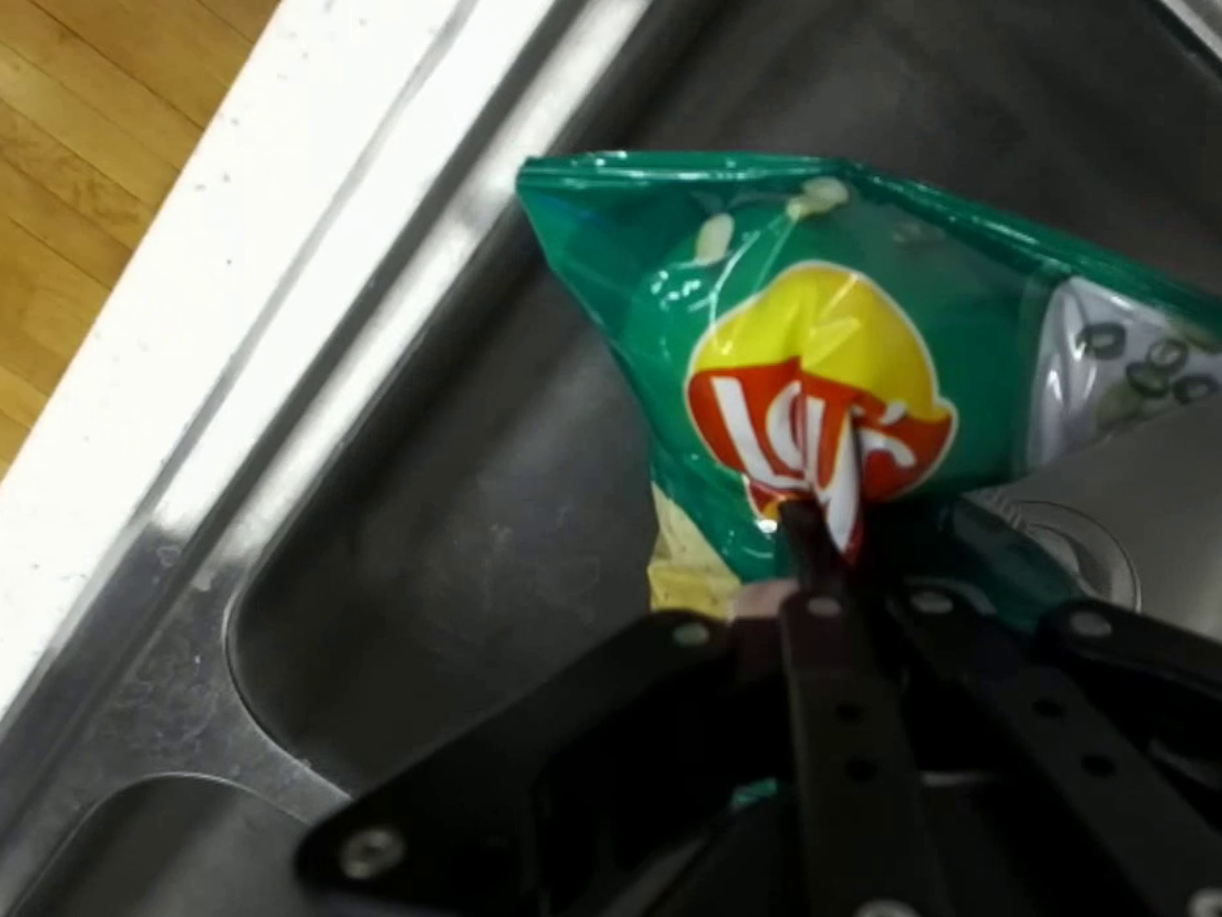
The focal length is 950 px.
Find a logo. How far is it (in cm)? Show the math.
Position in the image: (819, 409)
Edge pixels: (744, 303), (895, 495)
Size in pixels = √((895 - 744)² + (495 - 303)²) = 244 px
Real size ≈ 3.8 cm
Distance from the camera = focal length × real size / size in pixels = 950 × 3.8 / 244 = 14.8 cm
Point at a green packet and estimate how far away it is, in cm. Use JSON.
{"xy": [883, 344], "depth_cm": 13.9}
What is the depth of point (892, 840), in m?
0.078
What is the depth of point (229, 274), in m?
0.282
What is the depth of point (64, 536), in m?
0.314
